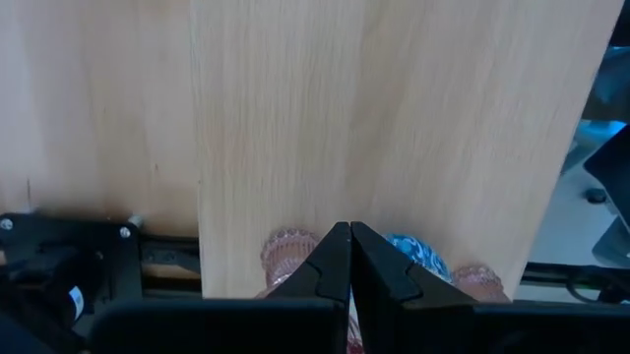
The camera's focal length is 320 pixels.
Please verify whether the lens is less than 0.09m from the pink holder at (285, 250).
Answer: Nope.
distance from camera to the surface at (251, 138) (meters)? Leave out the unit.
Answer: 0.159
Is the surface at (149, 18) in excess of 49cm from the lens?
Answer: Nope.
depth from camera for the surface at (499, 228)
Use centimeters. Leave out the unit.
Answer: 18.5
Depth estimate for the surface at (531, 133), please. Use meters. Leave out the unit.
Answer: 0.166
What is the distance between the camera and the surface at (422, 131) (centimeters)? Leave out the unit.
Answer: 16.3
